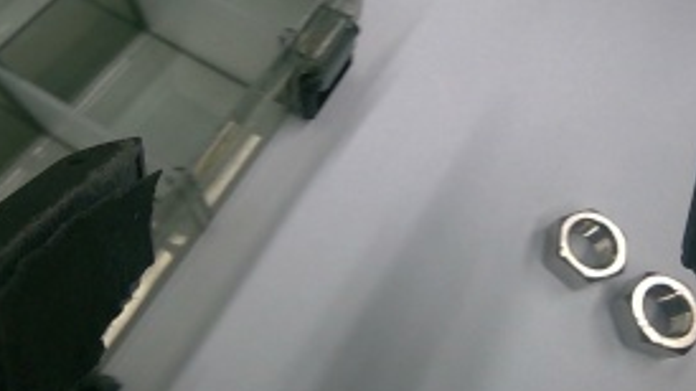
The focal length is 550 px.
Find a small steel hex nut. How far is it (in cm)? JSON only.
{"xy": [659, 311], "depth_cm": 16.4}
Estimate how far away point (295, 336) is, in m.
0.156
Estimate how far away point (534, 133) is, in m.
0.194
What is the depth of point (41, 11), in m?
0.151
